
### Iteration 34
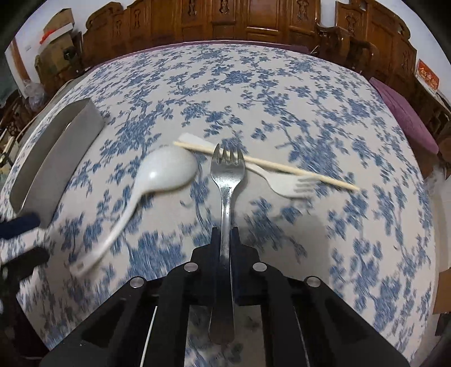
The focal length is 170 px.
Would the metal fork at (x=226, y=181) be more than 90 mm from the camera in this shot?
yes

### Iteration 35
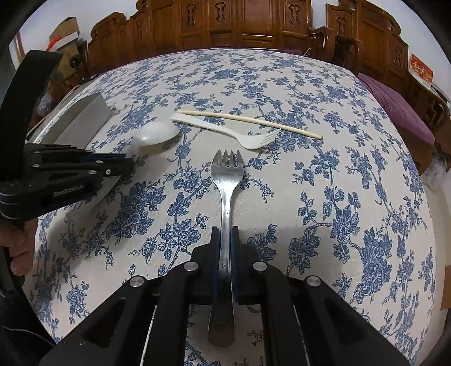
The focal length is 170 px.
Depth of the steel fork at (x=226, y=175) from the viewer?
148 mm
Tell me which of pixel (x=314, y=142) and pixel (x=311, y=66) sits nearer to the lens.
pixel (x=314, y=142)
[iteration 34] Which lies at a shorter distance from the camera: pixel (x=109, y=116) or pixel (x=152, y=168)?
pixel (x=152, y=168)
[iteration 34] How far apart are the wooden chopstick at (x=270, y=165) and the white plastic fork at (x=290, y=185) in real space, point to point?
28 mm
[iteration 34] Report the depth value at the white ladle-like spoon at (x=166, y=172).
149 mm
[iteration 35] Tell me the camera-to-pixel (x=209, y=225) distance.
136 mm
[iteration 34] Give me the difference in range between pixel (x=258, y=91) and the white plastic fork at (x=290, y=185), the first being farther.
85 mm
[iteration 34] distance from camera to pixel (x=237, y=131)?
189 mm
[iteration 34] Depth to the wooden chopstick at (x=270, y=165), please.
161 mm
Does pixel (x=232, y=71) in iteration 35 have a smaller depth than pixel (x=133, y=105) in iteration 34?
no
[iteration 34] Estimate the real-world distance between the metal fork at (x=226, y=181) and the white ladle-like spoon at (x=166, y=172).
54 mm
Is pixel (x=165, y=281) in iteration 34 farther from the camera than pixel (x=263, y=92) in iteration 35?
no
